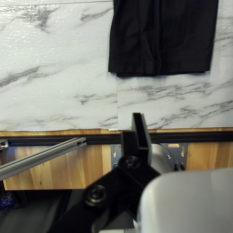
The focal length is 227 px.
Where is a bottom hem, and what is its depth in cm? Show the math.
Position in the image: (160, 71)
Opposite edges: (108, 70), (209, 68)
Size in the image = sqrt((209 - 108)**2 + (70 - 68)**2) = 101 px
Actual size ~ 21.0 cm
Depth = focal length * actual size / size in the image = 227 * 21.0 / 101 = 47.2 cm
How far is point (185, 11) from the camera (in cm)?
44.5
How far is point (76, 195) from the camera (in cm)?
113.4
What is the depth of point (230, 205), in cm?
6.7
